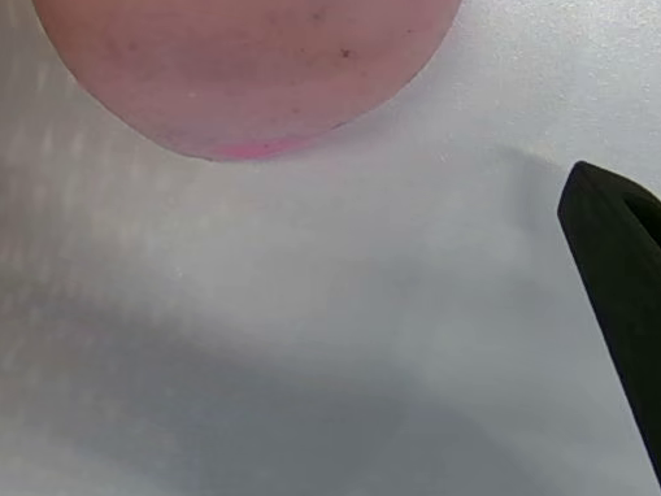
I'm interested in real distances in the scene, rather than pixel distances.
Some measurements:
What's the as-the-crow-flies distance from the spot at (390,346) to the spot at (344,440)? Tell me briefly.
Around 2.5 centimetres, point to point.
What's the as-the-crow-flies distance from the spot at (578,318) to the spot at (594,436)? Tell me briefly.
Around 2.6 centimetres, point to point.
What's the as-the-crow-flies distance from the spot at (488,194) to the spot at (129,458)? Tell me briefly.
Around 10.2 centimetres, point to point.
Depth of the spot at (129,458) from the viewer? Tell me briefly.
Roughly 19.6 centimetres from the viewpoint.
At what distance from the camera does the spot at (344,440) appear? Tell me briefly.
Somewhere near 19.3 centimetres.
